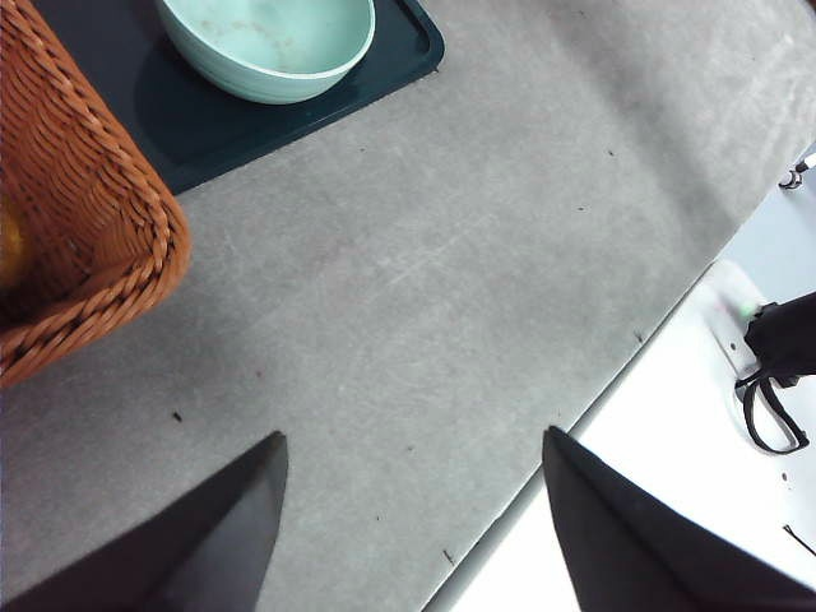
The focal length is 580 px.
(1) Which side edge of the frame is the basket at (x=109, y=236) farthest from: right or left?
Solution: right
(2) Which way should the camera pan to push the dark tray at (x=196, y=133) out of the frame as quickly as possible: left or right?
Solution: right
